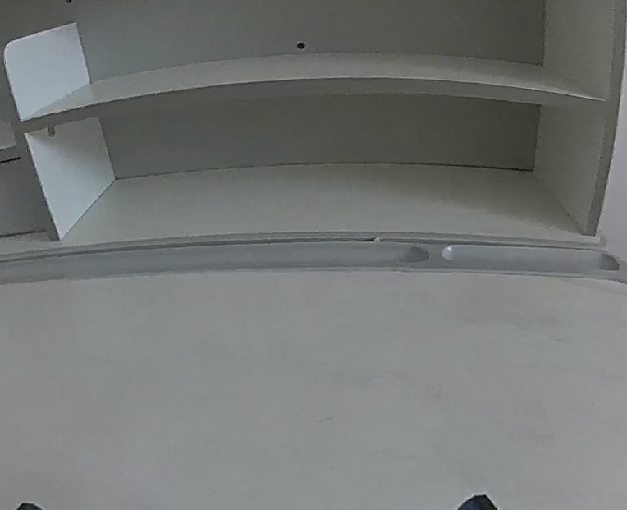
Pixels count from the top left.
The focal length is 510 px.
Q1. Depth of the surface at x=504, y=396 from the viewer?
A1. 23.9 centimetres

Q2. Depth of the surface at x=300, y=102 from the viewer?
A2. 49.2 centimetres

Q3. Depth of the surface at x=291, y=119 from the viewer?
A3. 50.1 centimetres

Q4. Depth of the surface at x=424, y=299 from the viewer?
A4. 31.4 centimetres

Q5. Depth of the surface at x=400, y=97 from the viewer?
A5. 48.6 centimetres

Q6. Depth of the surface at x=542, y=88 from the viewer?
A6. 34.9 centimetres

